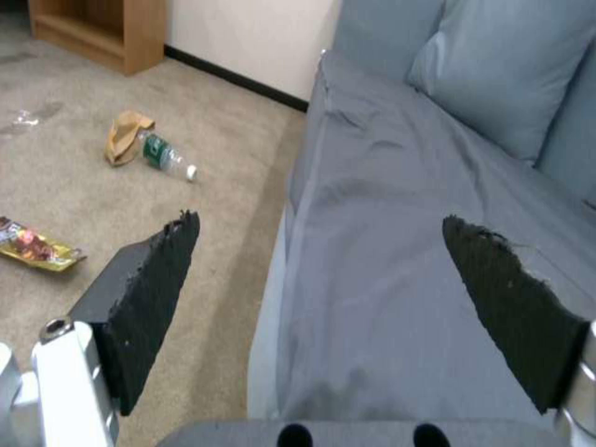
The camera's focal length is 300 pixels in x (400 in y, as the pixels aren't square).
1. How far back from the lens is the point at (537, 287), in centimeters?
8 centimeters, roughly.
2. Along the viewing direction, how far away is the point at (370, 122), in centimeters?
Around 63 centimeters.
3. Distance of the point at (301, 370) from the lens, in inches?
It's roughly 8 inches from the lens.
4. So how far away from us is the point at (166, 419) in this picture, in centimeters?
Depth: 45 centimeters.
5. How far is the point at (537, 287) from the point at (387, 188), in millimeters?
339 millimeters or so.
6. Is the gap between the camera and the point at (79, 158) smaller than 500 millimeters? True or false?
false
